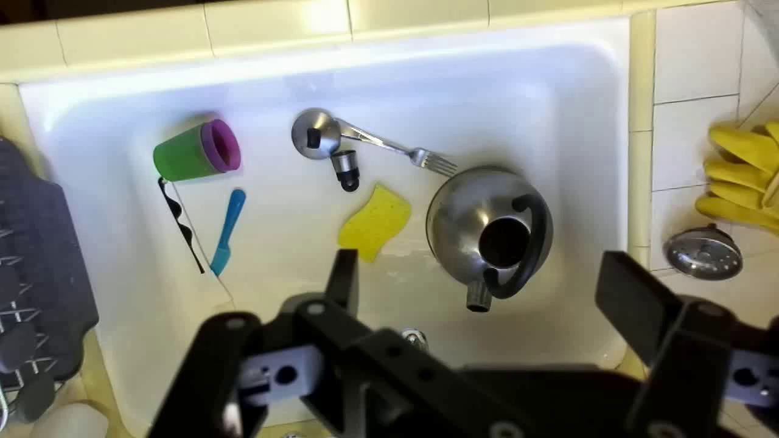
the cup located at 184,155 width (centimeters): 5.0
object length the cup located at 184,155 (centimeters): 9.1
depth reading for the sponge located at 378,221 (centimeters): 53.9
